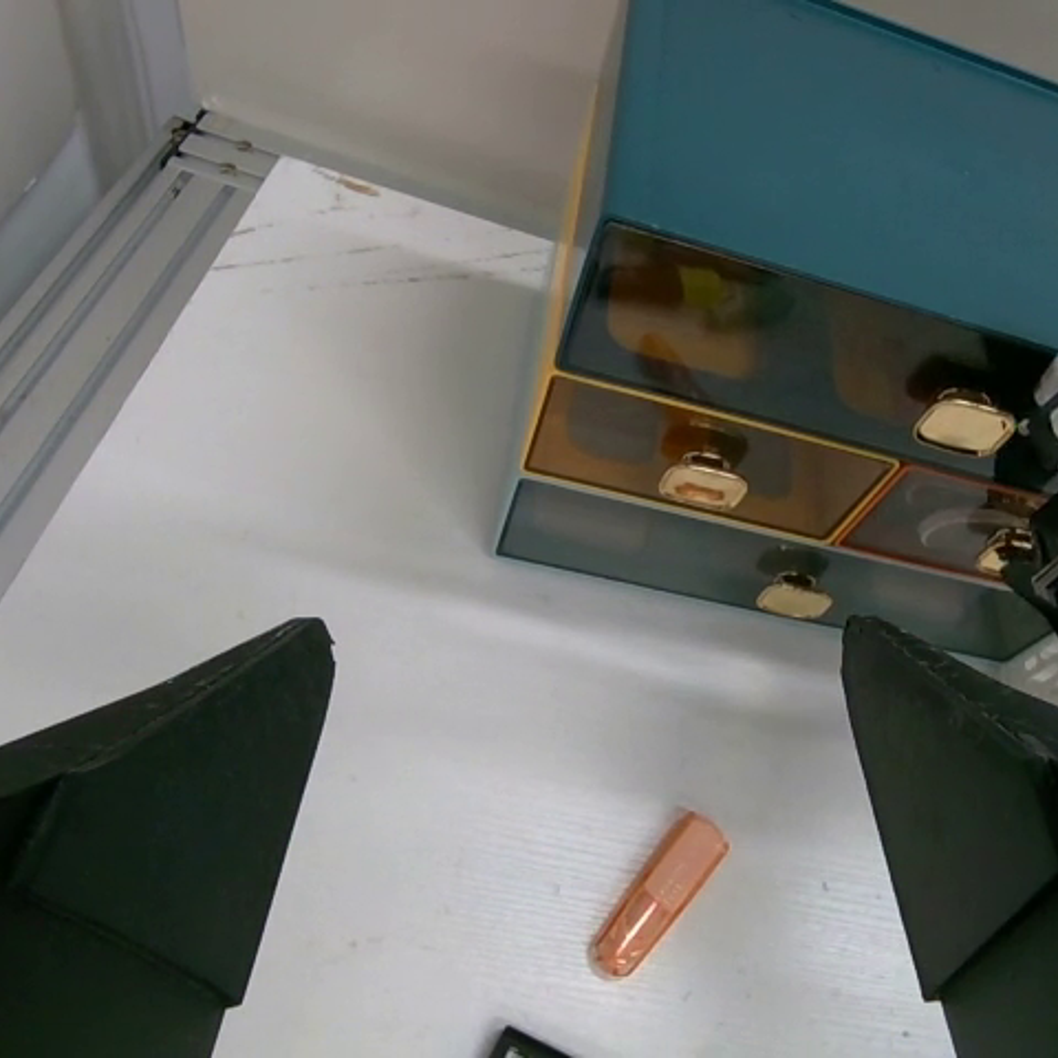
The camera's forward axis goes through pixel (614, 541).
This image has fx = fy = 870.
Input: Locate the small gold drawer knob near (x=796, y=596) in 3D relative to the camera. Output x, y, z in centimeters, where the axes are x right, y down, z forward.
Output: (9.7, 2.9, 46.1)
